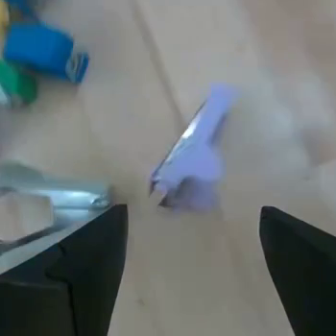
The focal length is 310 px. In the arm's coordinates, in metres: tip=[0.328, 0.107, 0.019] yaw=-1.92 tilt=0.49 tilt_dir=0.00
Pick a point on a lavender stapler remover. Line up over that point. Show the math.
Lavender stapler remover: at (192, 162)
Spot straight below the gripper: (202, 213)
Gap right in the image ≈ -0.001 m
Gap up in the image ≈ 0.019 m
Image right, in the arm's axes = (cos(yaw), sin(yaw)) = (cos(-1.92), sin(-1.92)) = (-0.342, -0.940)
Image up, in the arm's axes = (-sin(yaw), cos(yaw)) = (0.940, -0.342)
Move = gap right × image right + gap up × image up = -0.001 × (-0.342, -0.940) + 0.019 × (0.940, -0.342) = (0.018, -0.006) m
New position = tip + move = (0.328, 0.107) + (0.018, -0.006) = (0.346, 0.101) m
Length of the move = √(0.018² + (-0.006)²) = 0.019 m
Lined up before the move (within 0.02 m)? 0.019 < 0.02, so yes
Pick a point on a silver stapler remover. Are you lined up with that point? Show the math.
Silver stapler remover: at (74, 196)
Spot straight below the gripper: (202, 213)
Gap right in the image ≈ -0.054 m
Gap up in the image ≈ 0.008 m
Image right, in the arm's axes = (cos(yaw), sin(yaw)) = (cos(-1.92), sin(-1.92)) = (-0.342, -0.940)
Image up, in the arm's axes = (-sin(yaw), cos(yaw)) = (0.940, -0.342)
Move = gap right × image right + gap up × image up = -0.054 × (-0.342, -0.940) + 0.008 × (0.940, -0.342) = (0.026, 0.048) m
New position = tip + move = (0.328, 0.107) + (0.026, 0.048) = (0.354, 0.155) m
Length of the move = √(0.026² + 0.048²) = 0.055 m
Lined up (within 0.02 m)? 0.055 ≥ 0.02, so no
